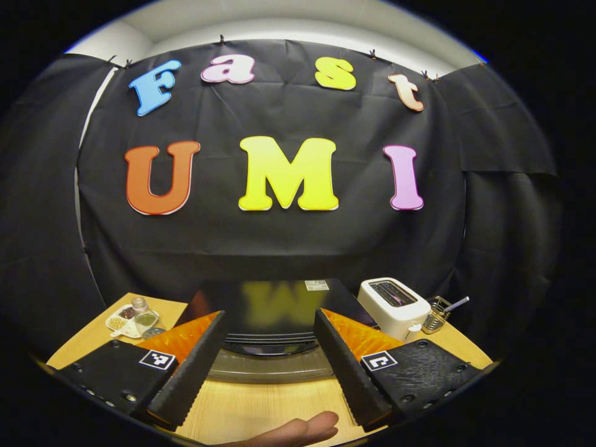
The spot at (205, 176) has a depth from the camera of 24.1 in.
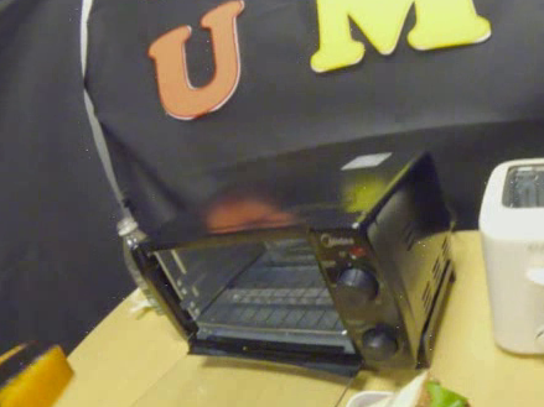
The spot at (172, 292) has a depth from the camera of 20.6 in.
